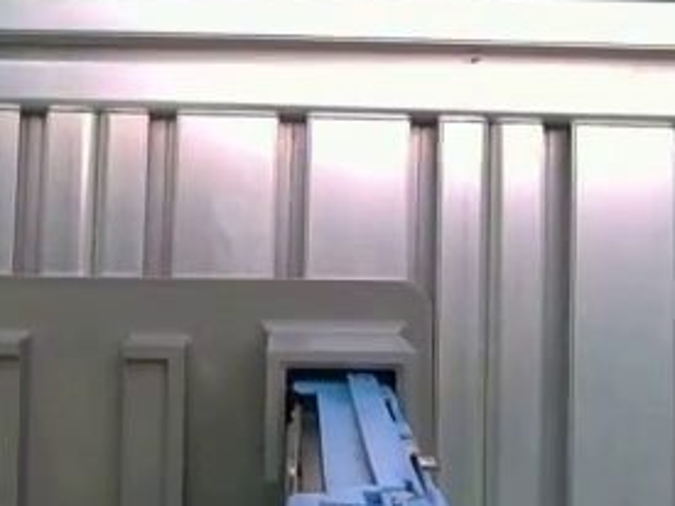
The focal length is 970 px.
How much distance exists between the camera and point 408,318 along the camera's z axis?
282mm

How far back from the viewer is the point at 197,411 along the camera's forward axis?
0.275 m

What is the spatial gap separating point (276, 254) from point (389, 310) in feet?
0.118

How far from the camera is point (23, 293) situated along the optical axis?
267mm

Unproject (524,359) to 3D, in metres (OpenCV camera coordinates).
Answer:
(0.055, 0.031, 0.300)

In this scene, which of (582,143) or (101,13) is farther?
(582,143)

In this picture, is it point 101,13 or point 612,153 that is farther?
point 612,153

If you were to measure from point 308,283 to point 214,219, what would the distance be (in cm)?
3.4

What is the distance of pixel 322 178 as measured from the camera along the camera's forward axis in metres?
0.288

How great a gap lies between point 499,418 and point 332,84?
0.111 m

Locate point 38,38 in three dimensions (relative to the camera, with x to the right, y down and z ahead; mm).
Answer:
(-88, -63, 275)

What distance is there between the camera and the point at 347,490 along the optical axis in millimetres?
149

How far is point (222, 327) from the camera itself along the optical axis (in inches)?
10.79

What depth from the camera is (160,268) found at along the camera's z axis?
282mm

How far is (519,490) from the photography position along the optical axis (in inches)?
11.95

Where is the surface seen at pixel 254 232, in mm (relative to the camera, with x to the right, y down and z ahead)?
(-25, -6, 285)

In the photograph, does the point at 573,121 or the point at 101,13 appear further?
the point at 573,121

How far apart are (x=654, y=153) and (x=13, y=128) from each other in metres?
0.191

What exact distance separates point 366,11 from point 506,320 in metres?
0.101

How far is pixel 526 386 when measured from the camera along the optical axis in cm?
30.1

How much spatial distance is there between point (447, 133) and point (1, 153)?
132 mm
